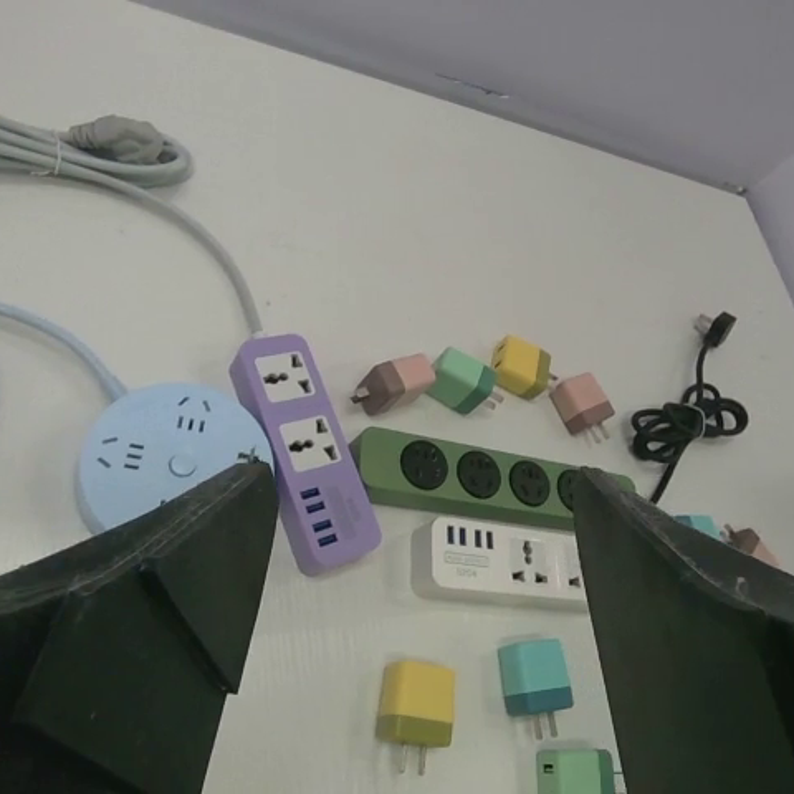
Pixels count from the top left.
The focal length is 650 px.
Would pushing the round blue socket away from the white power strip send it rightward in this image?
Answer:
No
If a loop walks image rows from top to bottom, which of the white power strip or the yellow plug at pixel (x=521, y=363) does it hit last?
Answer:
The white power strip
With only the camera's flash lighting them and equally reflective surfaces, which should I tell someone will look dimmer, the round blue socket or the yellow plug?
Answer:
The yellow plug
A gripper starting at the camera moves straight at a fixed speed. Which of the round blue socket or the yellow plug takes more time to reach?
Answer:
The yellow plug
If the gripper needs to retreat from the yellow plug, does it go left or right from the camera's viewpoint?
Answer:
Left
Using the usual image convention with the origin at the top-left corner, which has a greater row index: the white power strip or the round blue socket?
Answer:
The white power strip
